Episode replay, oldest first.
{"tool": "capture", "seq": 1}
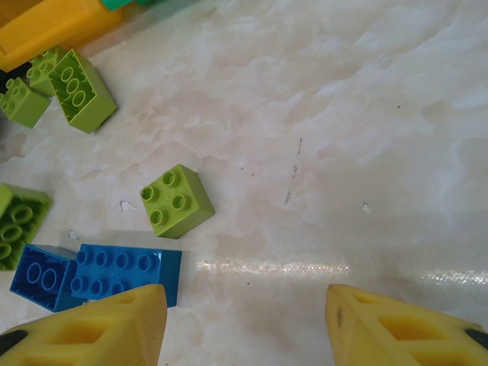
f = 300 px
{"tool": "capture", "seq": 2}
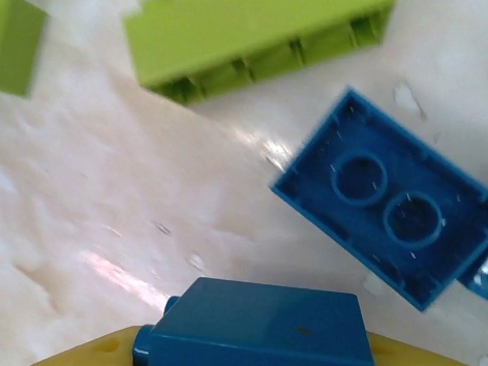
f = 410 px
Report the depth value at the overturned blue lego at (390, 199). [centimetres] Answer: 10.1 cm
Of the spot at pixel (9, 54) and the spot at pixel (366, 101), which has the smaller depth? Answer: the spot at pixel (366, 101)
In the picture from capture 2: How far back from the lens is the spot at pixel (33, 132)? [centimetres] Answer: 14.6 cm
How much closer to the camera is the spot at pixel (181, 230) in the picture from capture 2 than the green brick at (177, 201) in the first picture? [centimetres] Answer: 3.4 cm
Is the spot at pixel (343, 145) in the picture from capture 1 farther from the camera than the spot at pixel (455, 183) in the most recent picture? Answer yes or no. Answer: yes
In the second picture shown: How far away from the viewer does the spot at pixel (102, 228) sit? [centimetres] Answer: 14.1 cm
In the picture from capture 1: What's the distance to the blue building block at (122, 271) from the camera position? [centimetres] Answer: 17.0 cm
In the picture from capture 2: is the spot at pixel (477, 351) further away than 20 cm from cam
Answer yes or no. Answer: no
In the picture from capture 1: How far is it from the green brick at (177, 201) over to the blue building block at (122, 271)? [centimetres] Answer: 5.1 cm
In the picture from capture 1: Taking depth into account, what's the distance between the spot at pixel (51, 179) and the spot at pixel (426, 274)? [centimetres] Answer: 26.8 cm
